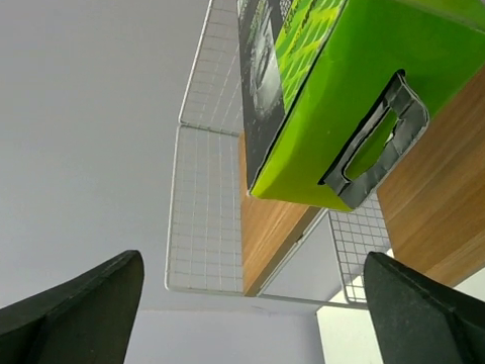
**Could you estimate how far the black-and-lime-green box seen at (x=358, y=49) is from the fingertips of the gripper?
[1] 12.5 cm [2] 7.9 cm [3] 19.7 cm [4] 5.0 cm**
[2]

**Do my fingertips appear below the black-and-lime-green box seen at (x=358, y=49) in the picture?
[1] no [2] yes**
[2]

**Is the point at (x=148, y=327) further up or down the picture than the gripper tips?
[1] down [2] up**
[1]

